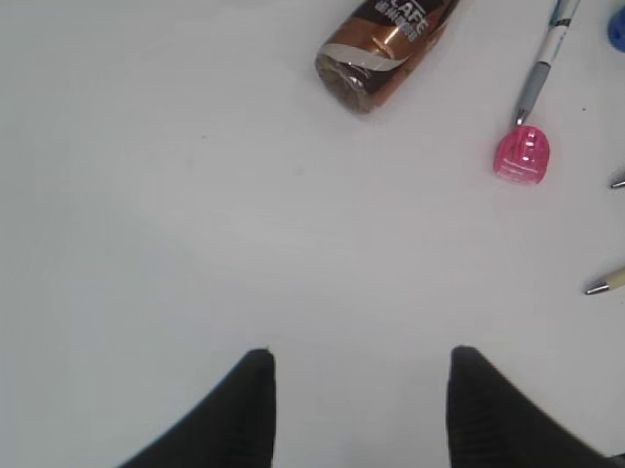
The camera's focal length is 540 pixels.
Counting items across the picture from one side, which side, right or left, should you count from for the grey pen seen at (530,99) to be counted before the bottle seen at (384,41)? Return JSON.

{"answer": "right"}

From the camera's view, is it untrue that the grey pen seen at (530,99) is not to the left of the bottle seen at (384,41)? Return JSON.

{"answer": "no"}

